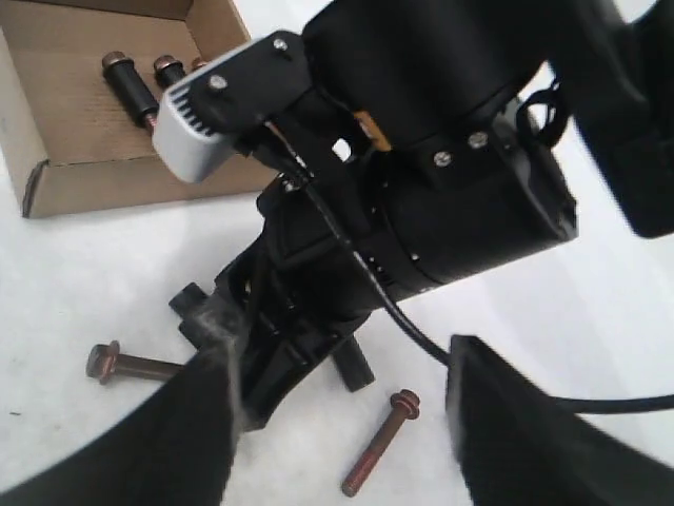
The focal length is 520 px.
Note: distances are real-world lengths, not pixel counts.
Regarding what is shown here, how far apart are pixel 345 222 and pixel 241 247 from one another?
15.6 cm

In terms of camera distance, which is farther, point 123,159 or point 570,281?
point 570,281

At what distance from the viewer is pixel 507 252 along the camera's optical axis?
6.70 inches

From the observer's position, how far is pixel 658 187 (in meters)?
0.140

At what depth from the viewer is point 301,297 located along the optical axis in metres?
0.210

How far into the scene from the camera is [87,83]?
1.035 ft

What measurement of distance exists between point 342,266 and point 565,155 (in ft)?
1.782

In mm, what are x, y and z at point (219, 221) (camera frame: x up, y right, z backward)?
(5, -73, -323)

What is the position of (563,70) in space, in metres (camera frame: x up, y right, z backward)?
(0.041, 0.058, -0.134)

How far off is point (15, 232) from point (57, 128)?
0.226 feet

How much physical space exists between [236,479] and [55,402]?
92mm

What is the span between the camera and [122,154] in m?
0.307

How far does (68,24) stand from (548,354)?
1.431 feet

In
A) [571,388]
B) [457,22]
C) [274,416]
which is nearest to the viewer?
[457,22]

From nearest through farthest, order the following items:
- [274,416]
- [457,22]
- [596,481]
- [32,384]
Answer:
[596,481] → [457,22] → [32,384] → [274,416]

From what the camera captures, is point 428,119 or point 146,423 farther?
point 428,119

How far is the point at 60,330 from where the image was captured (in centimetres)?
24.5

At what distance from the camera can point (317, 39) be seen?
0.522ft

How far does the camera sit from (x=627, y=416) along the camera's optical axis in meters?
0.468

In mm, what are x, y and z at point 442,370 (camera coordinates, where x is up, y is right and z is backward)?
(-99, 75, -370)

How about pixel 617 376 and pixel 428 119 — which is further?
pixel 617 376

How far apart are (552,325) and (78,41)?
43.3 centimetres

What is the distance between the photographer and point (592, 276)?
0.551 m
